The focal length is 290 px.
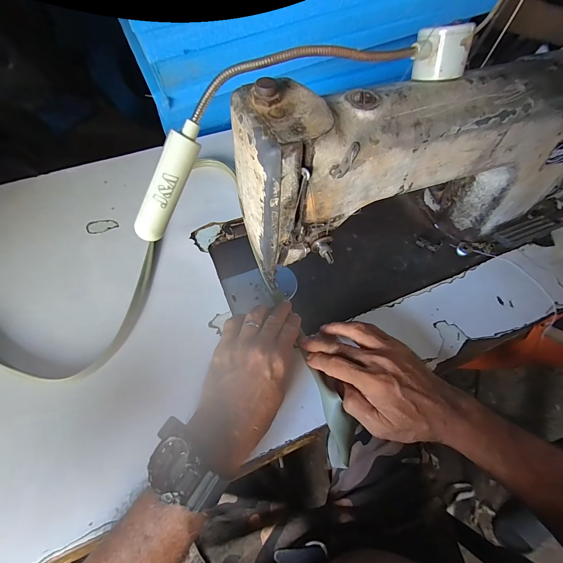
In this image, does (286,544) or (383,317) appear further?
(286,544)

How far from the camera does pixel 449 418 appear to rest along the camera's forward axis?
0.925ft

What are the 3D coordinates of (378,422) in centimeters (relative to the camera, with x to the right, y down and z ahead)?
(9.4, 13.7, 28.0)

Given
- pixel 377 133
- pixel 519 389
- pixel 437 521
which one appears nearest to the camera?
pixel 377 133

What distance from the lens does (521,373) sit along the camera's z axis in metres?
1.047

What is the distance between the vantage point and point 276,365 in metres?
0.284

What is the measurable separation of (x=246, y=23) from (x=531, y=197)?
464 mm

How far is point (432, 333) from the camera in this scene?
365mm

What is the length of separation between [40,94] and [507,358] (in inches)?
92.31

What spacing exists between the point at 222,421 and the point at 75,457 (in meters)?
0.170

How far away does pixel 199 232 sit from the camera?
0.431 meters

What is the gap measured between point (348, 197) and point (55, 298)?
0.394m

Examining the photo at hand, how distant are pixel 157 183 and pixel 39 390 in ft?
0.921

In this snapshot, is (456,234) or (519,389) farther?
(519,389)

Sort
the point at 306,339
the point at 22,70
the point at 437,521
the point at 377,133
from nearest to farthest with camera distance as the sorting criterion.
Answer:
the point at 377,133 → the point at 306,339 → the point at 437,521 → the point at 22,70

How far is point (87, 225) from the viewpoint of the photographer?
0.433 m

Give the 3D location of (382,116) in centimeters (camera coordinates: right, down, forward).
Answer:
(7.2, -11.8, 20.5)

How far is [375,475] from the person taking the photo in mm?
463

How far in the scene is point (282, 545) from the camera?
0.446 metres

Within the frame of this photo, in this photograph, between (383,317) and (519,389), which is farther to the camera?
(519,389)

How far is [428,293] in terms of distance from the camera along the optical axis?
0.391 m

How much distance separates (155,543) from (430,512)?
417 mm

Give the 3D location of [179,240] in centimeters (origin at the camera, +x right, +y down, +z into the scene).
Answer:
(-14.9, -6.0, 41.8)
